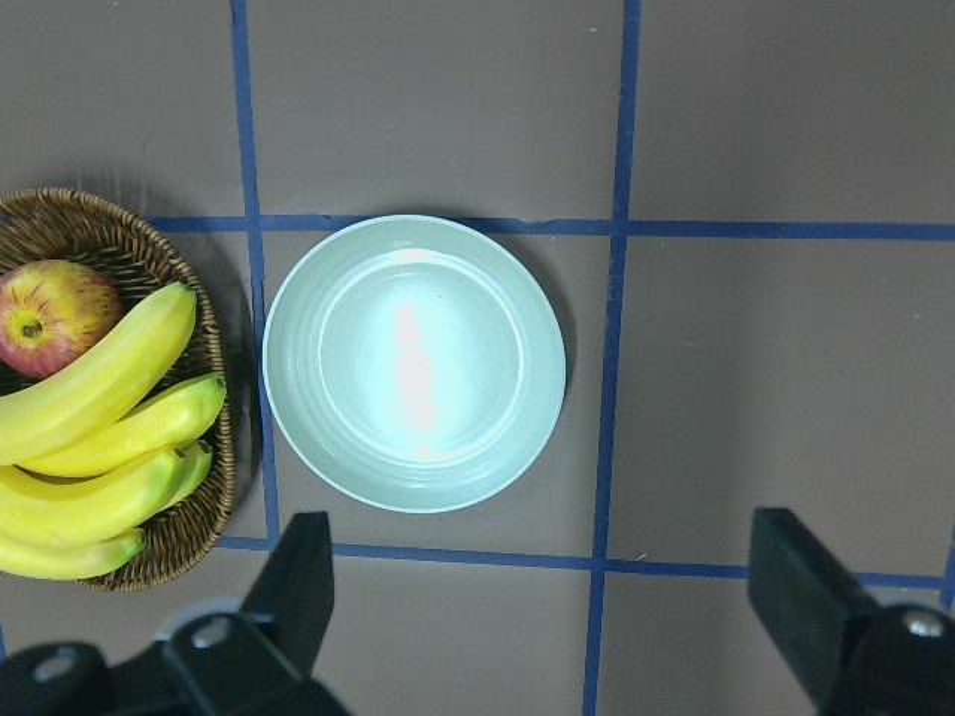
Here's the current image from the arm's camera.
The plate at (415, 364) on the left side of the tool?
Yes.

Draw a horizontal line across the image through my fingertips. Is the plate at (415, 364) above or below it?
Above.

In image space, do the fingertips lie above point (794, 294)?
No.

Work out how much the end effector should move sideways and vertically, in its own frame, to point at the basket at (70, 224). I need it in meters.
0.288 meters left; 0.062 meters up.

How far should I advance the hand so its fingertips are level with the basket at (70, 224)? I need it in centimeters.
Roughly 30.3 centimeters.

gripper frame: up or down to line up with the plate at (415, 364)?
Down.

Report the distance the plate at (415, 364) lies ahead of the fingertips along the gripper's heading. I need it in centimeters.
Roughly 30.6 centimeters.

